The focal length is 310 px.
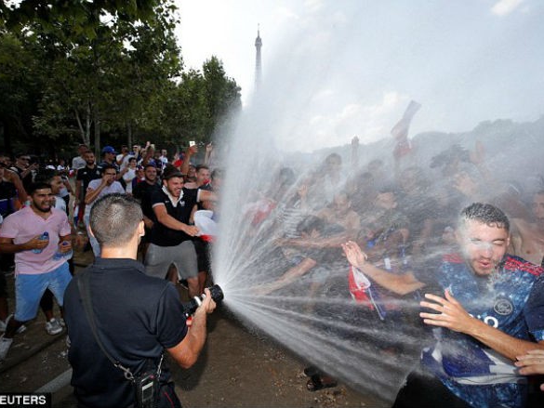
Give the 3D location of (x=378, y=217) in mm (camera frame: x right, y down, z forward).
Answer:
(1556, 191, 4515)

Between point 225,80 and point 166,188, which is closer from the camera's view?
point 166,188

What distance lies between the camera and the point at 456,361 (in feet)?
7.35

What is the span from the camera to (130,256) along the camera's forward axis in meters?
2.18

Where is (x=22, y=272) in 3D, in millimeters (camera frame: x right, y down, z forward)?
(-3219, 890, 4119)

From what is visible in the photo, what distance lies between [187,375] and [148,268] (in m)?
1.95

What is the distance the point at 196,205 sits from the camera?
5923mm

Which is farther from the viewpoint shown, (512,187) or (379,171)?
(379,171)

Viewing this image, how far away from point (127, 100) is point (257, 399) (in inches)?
608

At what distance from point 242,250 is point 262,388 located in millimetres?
1775

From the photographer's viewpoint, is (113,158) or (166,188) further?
(113,158)

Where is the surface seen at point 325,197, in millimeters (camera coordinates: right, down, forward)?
(935, -112, 5346)

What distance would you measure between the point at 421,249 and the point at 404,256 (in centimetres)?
31

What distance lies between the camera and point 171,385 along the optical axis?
2258mm

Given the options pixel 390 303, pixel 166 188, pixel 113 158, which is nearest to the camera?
pixel 390 303

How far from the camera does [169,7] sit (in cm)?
1012

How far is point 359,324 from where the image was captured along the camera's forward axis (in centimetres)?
395

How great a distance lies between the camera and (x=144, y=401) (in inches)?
77.5

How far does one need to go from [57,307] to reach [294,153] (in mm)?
5079

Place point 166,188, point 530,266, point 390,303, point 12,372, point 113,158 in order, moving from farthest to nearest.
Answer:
point 113,158 → point 166,188 → point 12,372 → point 390,303 → point 530,266

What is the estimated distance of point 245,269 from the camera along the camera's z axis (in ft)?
13.8

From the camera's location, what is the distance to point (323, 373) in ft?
12.6

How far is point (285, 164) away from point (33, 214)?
13.8 ft
